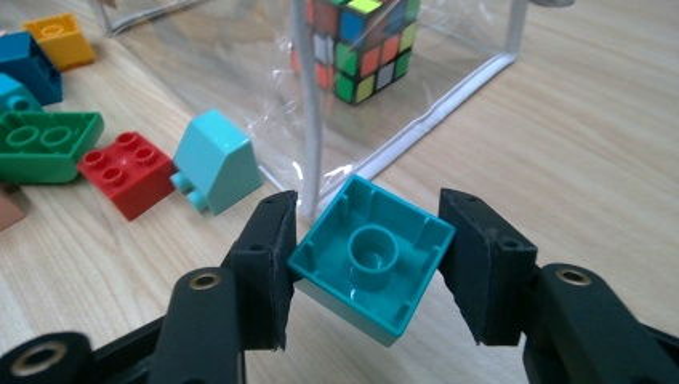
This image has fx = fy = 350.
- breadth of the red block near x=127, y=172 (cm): 3.0
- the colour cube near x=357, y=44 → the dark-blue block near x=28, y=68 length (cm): 19.0
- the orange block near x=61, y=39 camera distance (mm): 226
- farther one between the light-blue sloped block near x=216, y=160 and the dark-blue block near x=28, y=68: dark-blue block
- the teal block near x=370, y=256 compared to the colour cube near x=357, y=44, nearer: teal block
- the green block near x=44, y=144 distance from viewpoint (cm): 16.5
